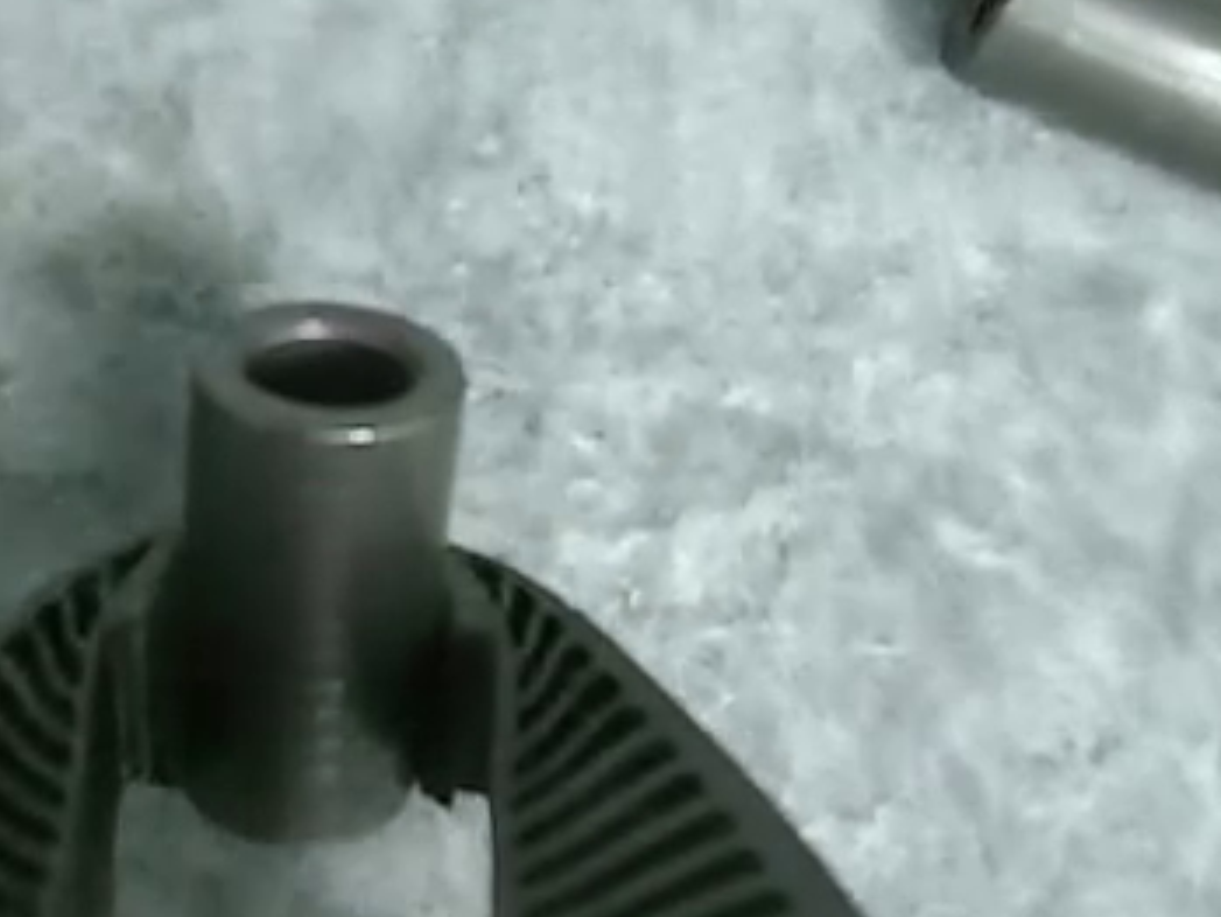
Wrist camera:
The real-world width of the held sleeve at (320, 565) is close to 2cm.
Lengthwise, the held sleeve at (320, 565) comes in at around 4cm.
The camera is separated from the loose sleeve at (1163, 50) by 14cm.
The held sleeve at (320, 565) sits 10cm from the camera.
